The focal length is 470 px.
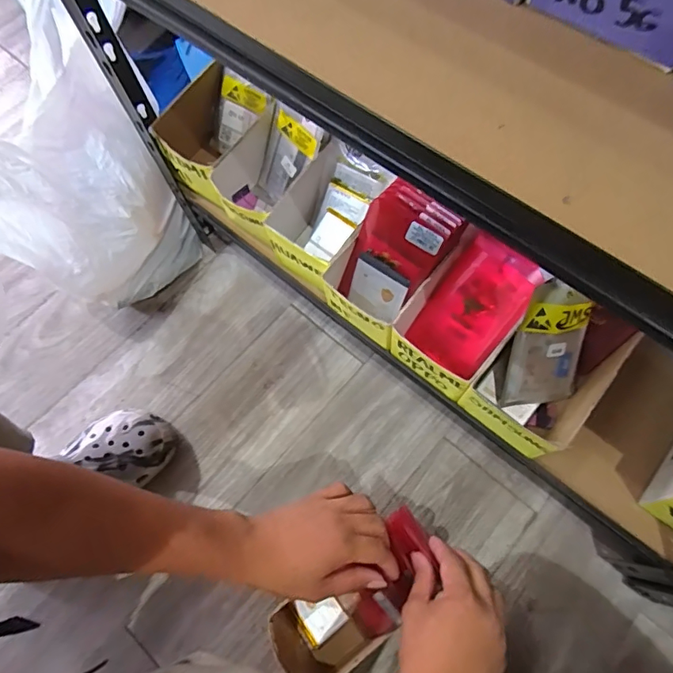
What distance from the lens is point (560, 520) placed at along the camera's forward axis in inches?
24.04

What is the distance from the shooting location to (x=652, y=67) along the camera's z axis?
25.8cm

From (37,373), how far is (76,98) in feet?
1.29

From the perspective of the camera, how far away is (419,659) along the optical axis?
36.1cm

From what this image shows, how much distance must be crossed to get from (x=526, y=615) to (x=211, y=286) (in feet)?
2.06

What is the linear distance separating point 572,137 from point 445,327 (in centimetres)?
29.0

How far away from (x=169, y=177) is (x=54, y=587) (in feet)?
1.79

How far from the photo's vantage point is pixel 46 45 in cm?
51.1

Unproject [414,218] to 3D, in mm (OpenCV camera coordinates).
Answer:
(75, -114, 458)

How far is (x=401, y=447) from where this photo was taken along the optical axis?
66.0 cm

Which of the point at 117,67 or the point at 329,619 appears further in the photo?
the point at 329,619

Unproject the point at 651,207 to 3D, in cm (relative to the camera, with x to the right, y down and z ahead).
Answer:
(15.2, -6.2, 22.9)

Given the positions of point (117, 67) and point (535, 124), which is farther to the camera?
point (117, 67)

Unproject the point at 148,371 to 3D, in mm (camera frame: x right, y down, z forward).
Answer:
(-284, 53, 715)

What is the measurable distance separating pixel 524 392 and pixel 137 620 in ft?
1.78

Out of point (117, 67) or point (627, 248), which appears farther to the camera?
point (117, 67)

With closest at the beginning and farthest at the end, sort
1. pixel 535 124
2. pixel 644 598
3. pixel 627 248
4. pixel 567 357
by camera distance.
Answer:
pixel 627 248 → pixel 535 124 → pixel 567 357 → pixel 644 598

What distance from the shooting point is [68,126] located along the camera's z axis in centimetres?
60.4

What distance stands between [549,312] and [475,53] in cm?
26.0

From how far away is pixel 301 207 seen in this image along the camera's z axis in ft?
1.86

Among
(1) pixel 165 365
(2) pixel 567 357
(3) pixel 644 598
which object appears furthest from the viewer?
(1) pixel 165 365

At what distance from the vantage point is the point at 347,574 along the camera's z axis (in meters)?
0.43

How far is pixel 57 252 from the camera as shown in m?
0.57
